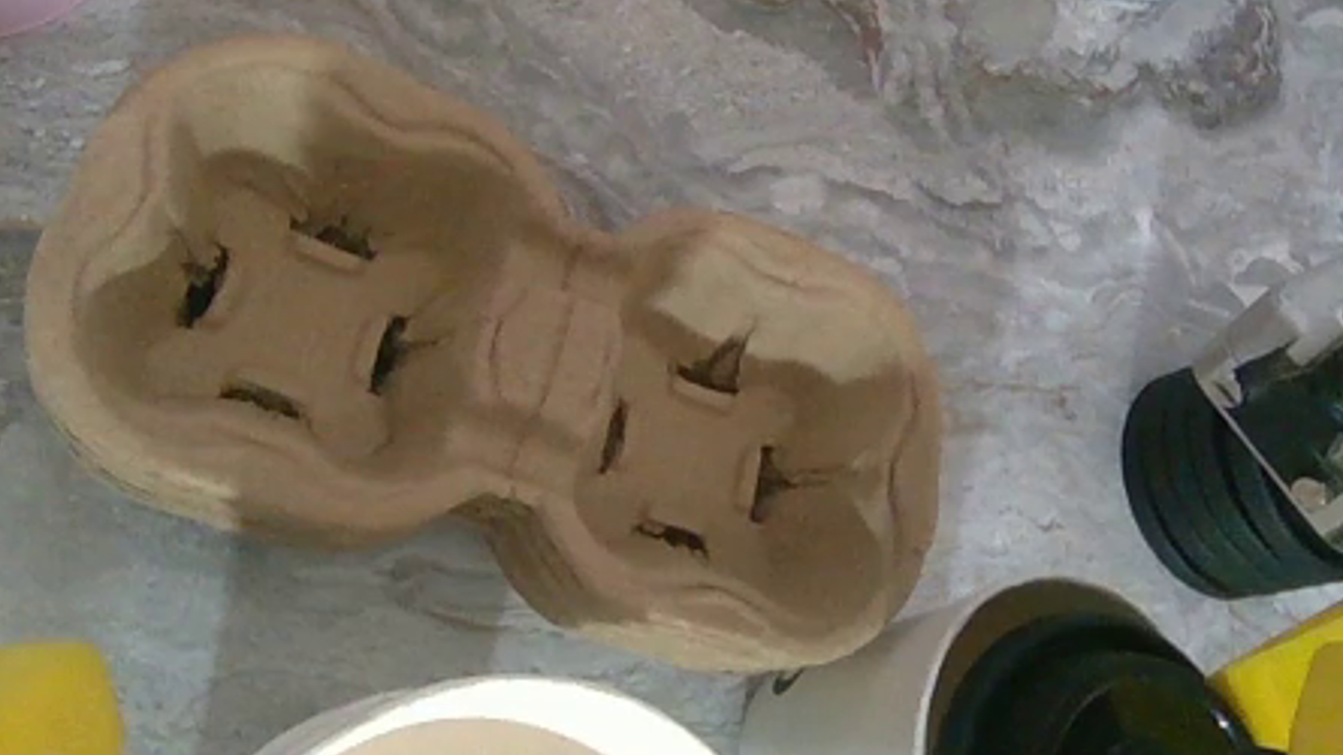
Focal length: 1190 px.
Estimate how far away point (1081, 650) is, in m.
0.263
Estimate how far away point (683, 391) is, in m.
0.330
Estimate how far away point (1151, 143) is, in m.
0.519
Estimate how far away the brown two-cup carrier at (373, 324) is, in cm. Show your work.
True span ≈ 21.2 cm
Endpoints: (62, 205), (930, 538)
Apparent span = sqrt((930 - 62)^2 + (538 - 205)^2) = 930 px
Depth = focal length * true span / apparent span = 1190 * 21.2 / 930 = 27.1 cm
